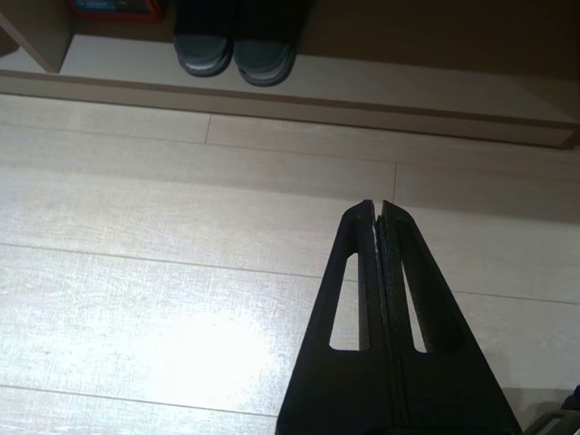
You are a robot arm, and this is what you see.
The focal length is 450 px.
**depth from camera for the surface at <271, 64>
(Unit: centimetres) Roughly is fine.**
66

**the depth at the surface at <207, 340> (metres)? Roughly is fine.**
0.65

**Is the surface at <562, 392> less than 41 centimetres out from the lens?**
no

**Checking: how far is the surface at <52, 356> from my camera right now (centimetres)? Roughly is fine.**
66

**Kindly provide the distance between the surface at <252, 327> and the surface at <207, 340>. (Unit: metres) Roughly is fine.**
0.07

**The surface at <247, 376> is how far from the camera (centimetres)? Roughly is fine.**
63

